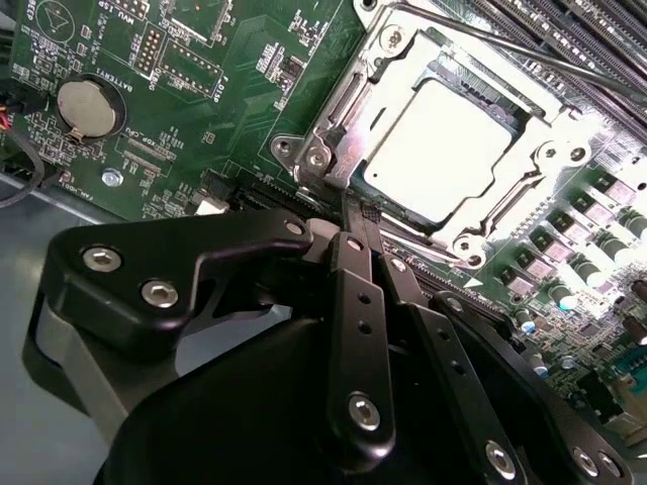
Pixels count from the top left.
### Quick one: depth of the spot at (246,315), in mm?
109 mm, roughly.

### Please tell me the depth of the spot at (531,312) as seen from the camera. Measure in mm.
The depth is 188 mm.

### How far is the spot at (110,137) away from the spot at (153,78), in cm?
Roughly 3.0 cm.

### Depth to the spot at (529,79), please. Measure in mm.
About 134 mm from the camera.

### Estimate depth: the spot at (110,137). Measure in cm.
Maybe 15.0 cm.

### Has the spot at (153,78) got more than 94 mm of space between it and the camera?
Yes.

